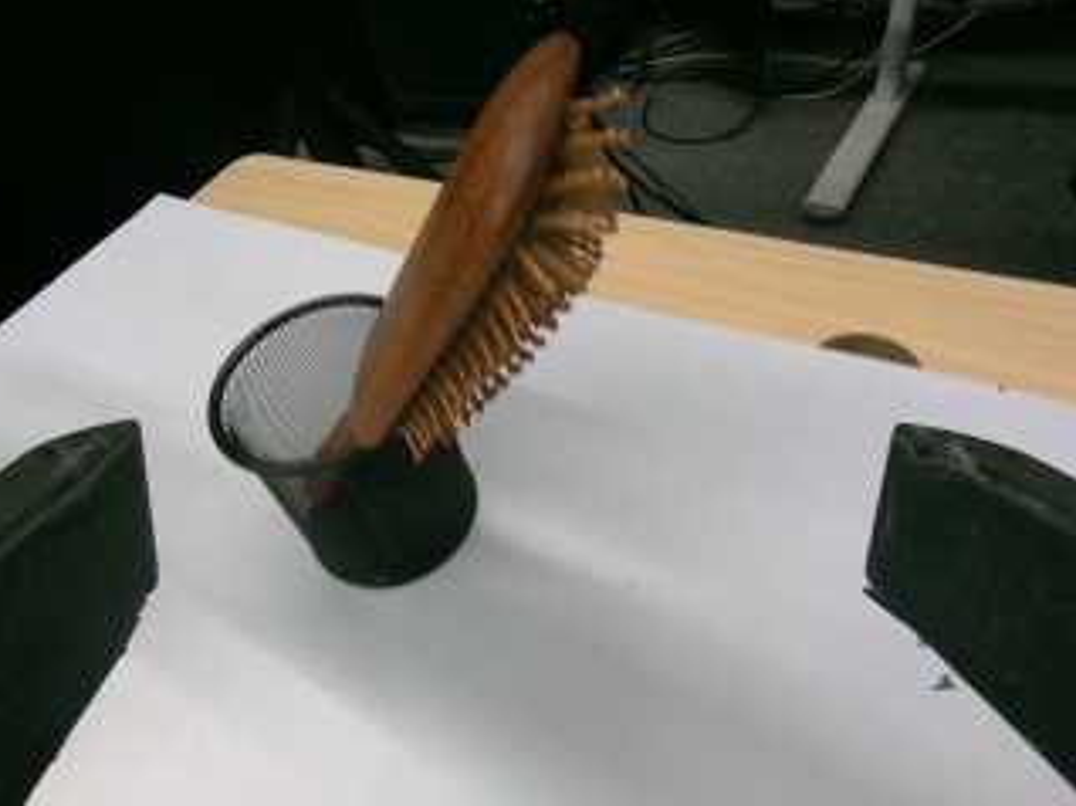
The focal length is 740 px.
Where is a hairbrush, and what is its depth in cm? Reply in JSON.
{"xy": [505, 255], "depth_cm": 16.5}
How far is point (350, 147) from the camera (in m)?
1.642
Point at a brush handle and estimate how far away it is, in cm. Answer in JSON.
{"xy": [465, 238], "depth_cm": 16.0}
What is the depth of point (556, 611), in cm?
29.8
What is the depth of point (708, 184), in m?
1.465
